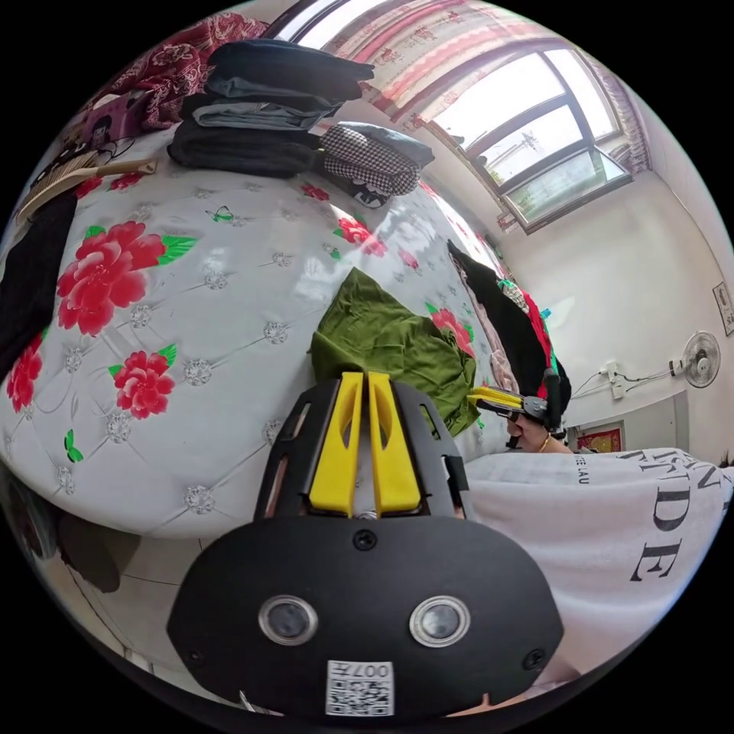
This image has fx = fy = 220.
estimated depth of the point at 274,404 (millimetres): 245
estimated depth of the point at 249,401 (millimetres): 228
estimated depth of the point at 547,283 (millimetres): 1553
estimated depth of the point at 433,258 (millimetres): 684
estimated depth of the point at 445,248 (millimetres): 814
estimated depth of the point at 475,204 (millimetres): 1518
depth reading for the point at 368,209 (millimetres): 545
